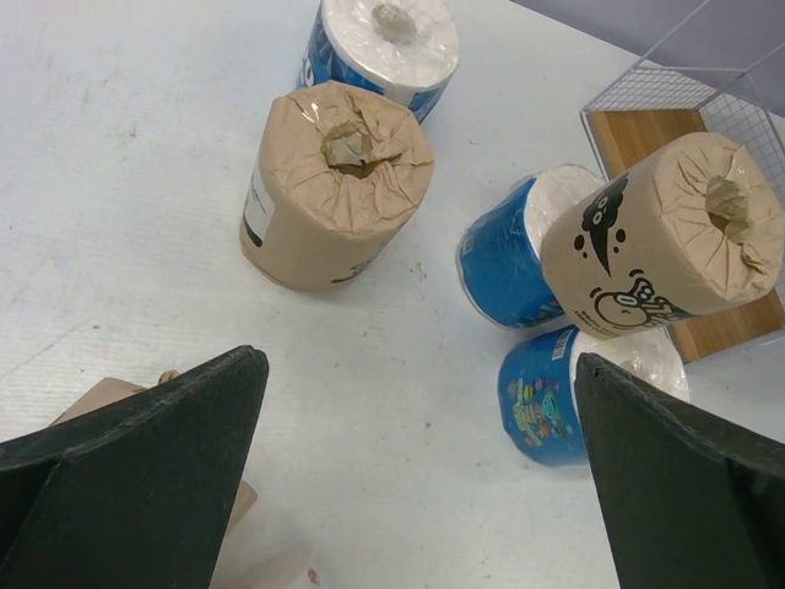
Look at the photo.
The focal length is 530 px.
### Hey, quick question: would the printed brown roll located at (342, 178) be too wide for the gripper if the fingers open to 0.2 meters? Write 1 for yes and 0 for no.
0

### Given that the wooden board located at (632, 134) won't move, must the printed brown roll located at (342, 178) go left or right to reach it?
Right.

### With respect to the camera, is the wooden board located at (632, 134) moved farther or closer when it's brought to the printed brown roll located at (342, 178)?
Closer.

